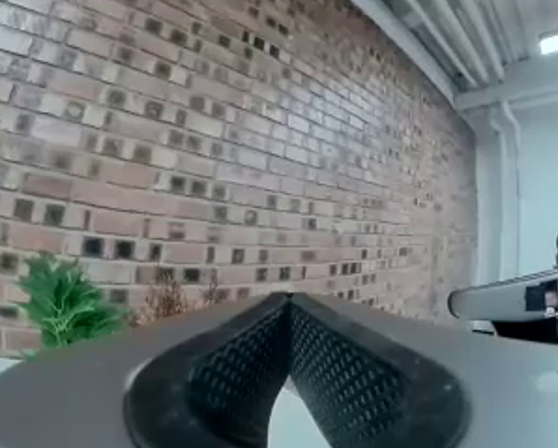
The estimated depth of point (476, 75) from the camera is 198.6 centimetres.
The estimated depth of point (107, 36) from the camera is 55.1 centimetres.
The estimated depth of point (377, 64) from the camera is 135.4 centimetres.
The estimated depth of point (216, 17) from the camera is 73.4 centimetres.
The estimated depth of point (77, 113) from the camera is 54.5 centimetres.
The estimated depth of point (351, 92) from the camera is 119.6 centimetres.
